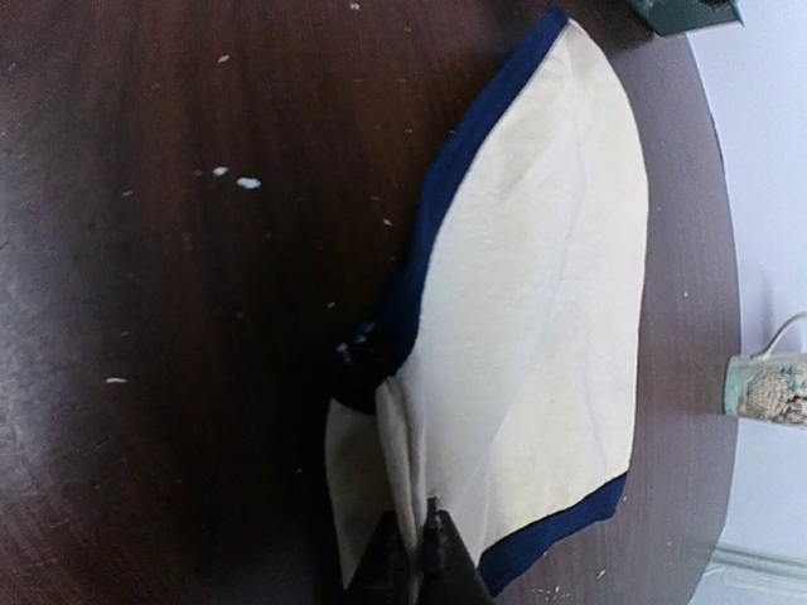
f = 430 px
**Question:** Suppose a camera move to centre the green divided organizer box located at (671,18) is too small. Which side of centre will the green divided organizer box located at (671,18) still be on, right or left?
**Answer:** right

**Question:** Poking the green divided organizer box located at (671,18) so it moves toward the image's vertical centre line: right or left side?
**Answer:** right

